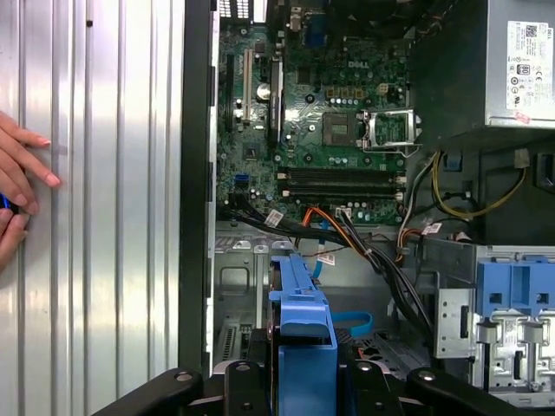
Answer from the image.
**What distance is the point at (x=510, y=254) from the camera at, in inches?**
11.8 inches

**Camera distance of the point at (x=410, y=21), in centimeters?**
36.0 centimeters

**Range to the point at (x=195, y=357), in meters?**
0.270 meters

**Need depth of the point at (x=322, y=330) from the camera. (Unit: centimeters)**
12.5 centimeters

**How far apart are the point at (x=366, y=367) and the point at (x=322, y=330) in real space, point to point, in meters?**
0.019 meters

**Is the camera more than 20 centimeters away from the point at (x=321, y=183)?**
yes

